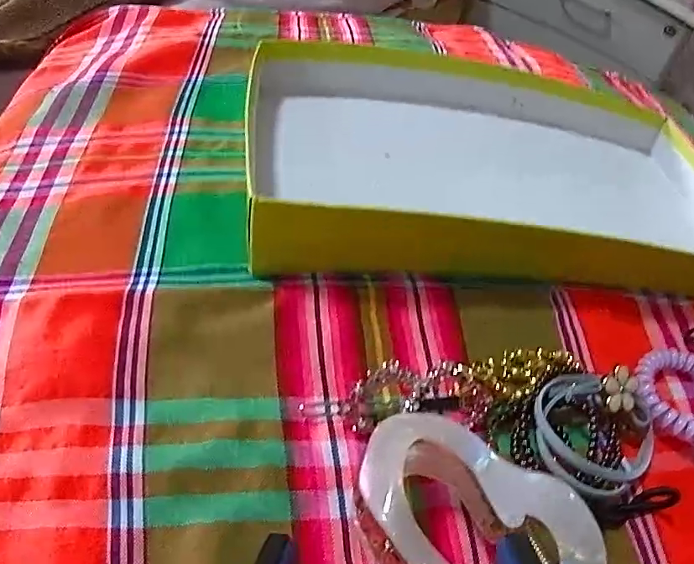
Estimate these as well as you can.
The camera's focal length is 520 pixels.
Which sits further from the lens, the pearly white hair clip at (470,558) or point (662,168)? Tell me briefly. Point (662,168) sits farther back.
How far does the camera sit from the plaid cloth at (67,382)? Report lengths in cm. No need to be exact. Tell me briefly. Its depth is about 15 centimetres.
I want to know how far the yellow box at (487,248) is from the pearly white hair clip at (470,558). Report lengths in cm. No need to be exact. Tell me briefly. I get 11 centimetres.
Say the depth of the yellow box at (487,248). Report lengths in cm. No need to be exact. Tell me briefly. Its depth is about 19 centimetres.
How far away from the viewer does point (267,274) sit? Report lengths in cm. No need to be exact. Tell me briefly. About 19 centimetres.
